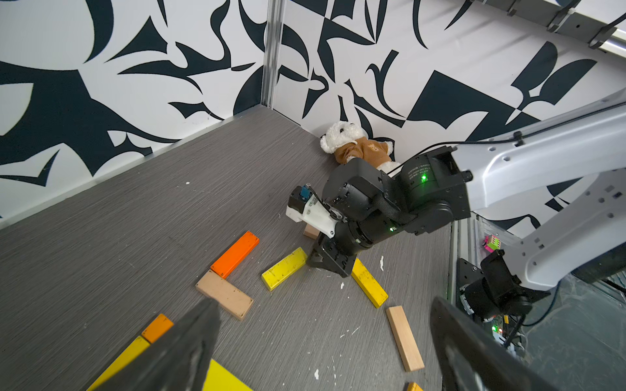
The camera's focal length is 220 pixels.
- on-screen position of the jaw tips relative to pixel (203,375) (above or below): above
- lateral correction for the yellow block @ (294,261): left
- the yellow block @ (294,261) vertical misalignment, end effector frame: down: 221 mm
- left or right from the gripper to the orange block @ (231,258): left
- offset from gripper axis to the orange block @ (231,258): left: 155 mm and down: 192 mm
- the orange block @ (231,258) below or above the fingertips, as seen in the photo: above
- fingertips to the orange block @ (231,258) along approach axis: 232 mm
